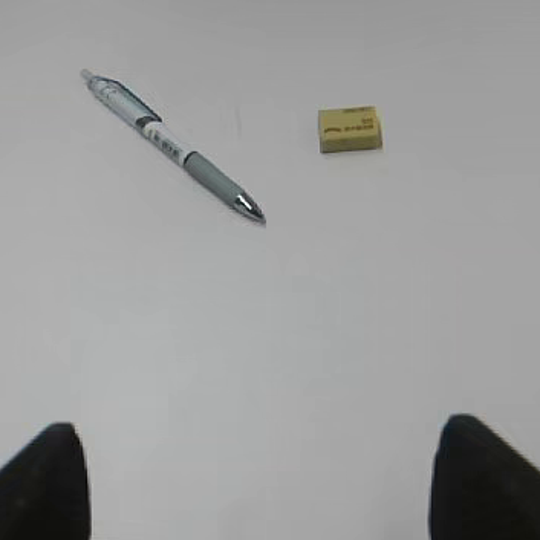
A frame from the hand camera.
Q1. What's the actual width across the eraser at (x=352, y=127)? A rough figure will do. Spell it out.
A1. twenty-two millimetres

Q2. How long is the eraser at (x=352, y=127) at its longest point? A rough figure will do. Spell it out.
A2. thirty-three millimetres

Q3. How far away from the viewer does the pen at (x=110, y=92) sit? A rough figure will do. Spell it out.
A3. four hundred twenty-eight millimetres

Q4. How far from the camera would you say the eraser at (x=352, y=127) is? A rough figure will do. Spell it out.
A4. four hundred five millimetres

